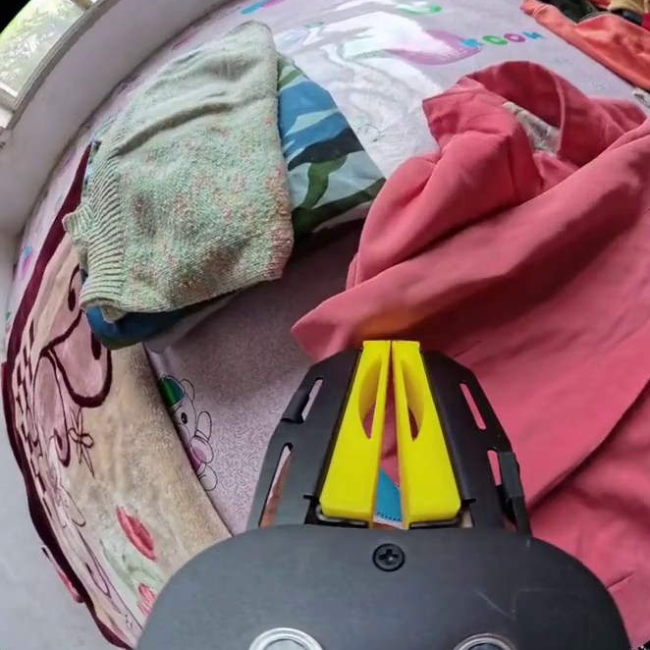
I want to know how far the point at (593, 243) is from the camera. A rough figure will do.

15 centimeters.

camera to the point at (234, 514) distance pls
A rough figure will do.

25 centimeters.

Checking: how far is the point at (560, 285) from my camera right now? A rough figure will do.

16 centimeters.

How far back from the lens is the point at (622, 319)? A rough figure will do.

13 centimeters.

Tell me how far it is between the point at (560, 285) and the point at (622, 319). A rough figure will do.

7 centimeters.

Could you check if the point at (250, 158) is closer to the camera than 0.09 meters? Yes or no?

No.

